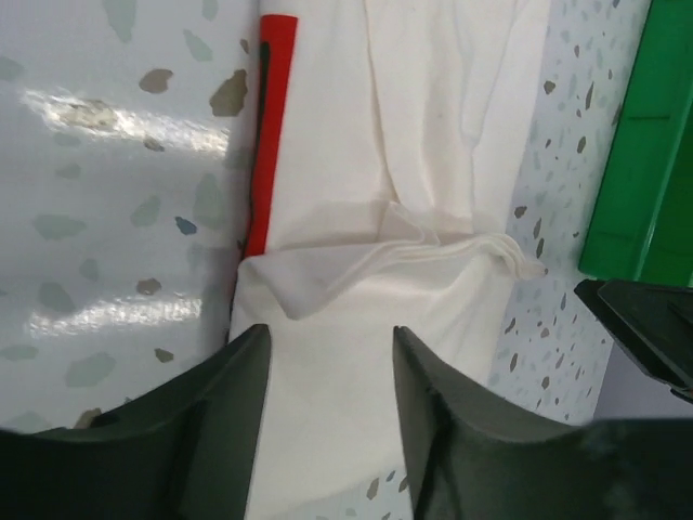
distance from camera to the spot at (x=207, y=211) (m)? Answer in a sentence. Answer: The estimated depth of the spot at (x=207, y=211) from the camera is 0.198 meters.
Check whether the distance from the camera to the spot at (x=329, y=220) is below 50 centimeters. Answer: yes
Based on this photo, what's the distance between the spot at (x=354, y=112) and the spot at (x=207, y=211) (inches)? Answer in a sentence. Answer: The real-world distance between the spot at (x=354, y=112) and the spot at (x=207, y=211) is approximately 3.9 inches.
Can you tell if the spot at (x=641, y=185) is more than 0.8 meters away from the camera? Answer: no
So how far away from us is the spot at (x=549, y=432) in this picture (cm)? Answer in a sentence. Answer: The camera sees the spot at (x=549, y=432) at a depth of 5.9 centimeters.
